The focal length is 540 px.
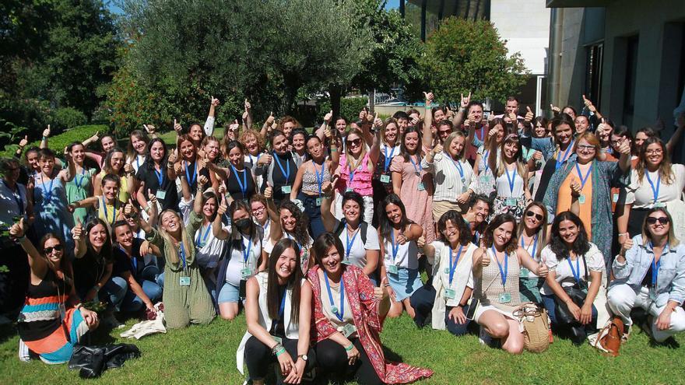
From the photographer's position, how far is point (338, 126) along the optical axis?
8844mm

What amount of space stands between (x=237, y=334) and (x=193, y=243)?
42.3 inches

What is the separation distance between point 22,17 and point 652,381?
60.4ft

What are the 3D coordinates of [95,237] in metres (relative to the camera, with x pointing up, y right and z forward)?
(-0.45, -2.46, 5.42)

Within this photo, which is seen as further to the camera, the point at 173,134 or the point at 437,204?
the point at 173,134

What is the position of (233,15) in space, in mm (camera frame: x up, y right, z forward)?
(4079, -2514, 12508)

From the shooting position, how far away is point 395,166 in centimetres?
663

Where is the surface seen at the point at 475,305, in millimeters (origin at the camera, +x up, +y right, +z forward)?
(-1056, 1250, 5094)

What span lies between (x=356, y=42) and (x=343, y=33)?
32.8 inches

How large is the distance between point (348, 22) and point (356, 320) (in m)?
12.6

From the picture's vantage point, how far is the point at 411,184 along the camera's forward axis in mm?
6586

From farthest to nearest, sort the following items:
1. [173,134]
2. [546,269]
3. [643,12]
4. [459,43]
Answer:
[173,134] > [459,43] > [643,12] > [546,269]

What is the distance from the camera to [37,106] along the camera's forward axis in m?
27.3

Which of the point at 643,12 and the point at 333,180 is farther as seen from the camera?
the point at 643,12

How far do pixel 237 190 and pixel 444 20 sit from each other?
2321 cm

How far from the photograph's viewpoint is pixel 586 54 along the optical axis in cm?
1777

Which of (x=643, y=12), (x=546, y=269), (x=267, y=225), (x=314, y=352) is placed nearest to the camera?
(x=314, y=352)

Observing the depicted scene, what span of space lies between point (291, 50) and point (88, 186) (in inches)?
290

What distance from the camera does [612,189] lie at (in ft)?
19.5

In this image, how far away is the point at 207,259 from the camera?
19.7 feet

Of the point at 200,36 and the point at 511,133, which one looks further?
the point at 200,36

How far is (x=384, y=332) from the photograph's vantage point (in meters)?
5.32

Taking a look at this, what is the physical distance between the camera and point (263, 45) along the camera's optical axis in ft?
42.0
